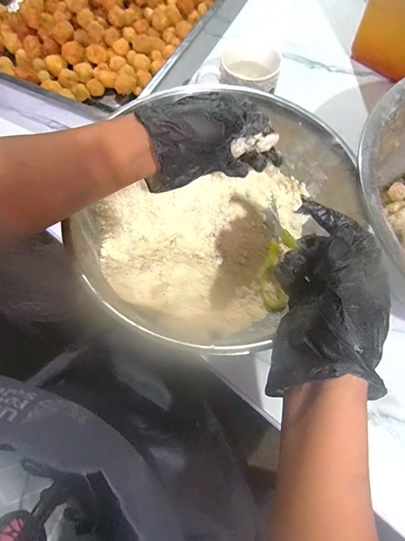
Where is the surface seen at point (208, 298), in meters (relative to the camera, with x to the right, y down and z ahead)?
(0.007, 0.033, 0.399)

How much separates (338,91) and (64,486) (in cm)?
67.2

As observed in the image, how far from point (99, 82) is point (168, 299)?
41.4cm

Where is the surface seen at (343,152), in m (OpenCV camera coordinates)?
(0.157, -0.131, 0.386)

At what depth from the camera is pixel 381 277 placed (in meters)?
0.252

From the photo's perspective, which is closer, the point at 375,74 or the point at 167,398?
the point at 167,398

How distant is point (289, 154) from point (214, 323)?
232 mm

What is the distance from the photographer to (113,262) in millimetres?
376

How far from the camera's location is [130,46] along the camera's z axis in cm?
59.0

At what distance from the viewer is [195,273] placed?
409 mm

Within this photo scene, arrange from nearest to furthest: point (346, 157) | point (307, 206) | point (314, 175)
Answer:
point (307, 206), point (346, 157), point (314, 175)

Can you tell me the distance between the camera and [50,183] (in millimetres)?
266

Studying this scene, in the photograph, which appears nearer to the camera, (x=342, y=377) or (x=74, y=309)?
(x=342, y=377)

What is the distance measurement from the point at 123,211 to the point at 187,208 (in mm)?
76

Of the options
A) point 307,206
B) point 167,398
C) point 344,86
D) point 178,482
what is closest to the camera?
point 307,206

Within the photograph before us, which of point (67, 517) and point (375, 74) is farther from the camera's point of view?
point (375, 74)

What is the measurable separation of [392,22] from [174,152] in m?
0.500

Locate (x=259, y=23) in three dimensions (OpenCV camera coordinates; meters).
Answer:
(0.111, -0.480, 0.680)

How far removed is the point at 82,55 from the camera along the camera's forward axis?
565 mm

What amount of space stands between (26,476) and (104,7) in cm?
69.6

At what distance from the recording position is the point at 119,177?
301mm

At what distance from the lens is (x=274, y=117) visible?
0.412 meters

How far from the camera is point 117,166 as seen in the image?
0.961 ft
